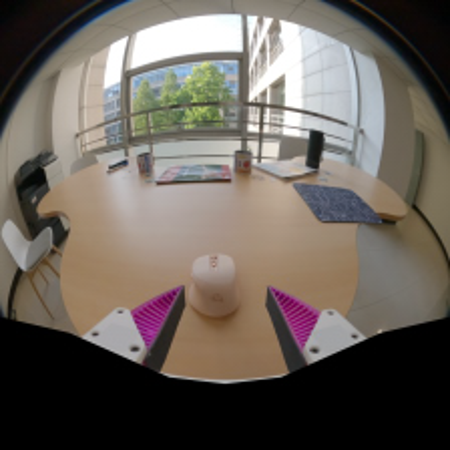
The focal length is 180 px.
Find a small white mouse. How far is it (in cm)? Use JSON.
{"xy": [211, 292], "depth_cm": 21.1}
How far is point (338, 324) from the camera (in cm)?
7.3
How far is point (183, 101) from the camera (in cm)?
161.1
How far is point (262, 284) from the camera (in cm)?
26.3
